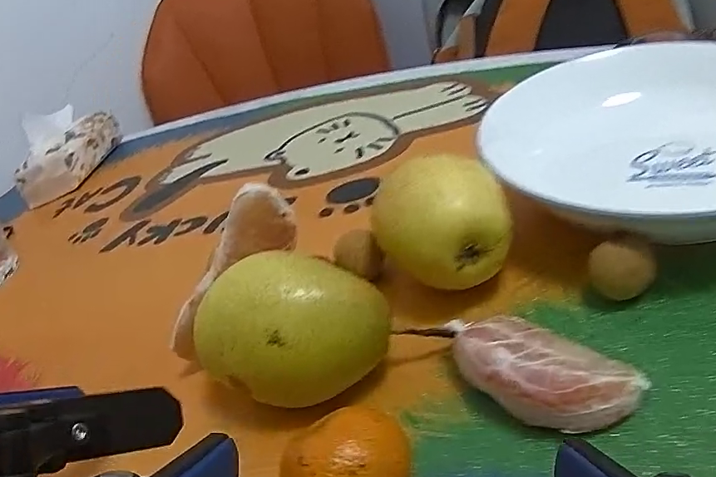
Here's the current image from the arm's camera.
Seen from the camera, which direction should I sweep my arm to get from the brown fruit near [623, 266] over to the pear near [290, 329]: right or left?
left
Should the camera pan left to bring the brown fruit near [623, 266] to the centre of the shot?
no
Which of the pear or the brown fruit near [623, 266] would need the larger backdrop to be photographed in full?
the pear
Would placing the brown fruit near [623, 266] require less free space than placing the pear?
yes
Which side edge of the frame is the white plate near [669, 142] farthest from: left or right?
left
